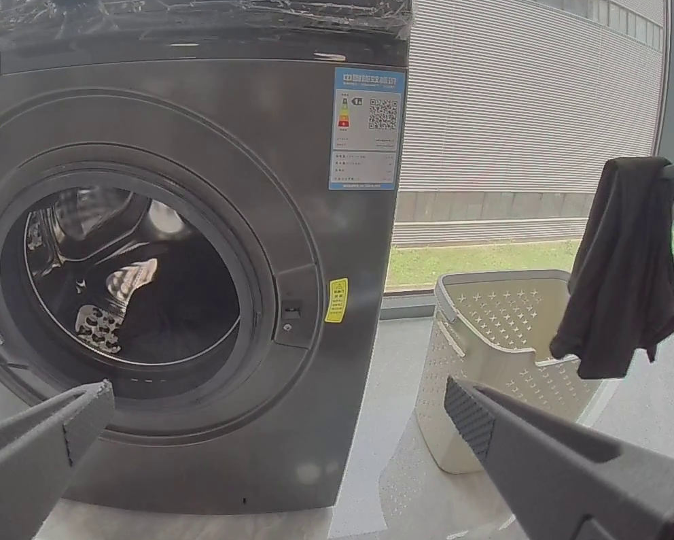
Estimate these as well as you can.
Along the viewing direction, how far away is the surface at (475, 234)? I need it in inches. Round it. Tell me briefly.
Along the camera's viewing axis, the surface at (475, 234) is 47 inches out.

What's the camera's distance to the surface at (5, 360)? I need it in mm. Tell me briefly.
From where the picture was taken, the surface at (5, 360) is about 342 millimeters away.

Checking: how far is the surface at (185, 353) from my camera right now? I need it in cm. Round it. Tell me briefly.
The camera is separated from the surface at (185, 353) by 49 centimeters.

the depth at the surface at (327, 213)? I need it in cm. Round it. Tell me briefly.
Looking through the camera, the surface at (327, 213) is about 33 centimeters away.

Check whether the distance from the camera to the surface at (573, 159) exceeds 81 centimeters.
Yes

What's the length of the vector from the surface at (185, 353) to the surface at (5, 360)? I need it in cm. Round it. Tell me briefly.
Measured point to point, the surface at (185, 353) and the surface at (5, 360) are 26 centimeters apart.

